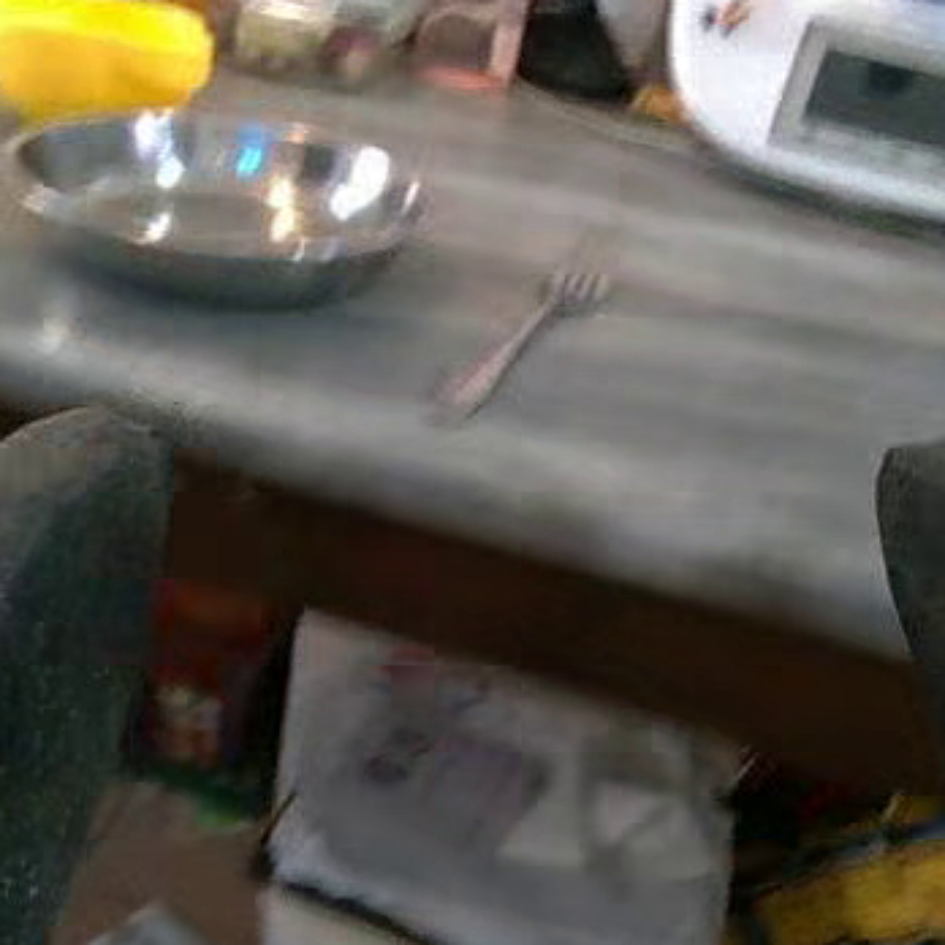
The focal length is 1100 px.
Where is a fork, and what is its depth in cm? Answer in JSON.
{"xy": [517, 340], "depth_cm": 39.2}
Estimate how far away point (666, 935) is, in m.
0.728
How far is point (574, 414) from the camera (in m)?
0.351
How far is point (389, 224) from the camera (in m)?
0.432
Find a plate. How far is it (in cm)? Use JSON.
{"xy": [215, 207], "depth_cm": 44.7}
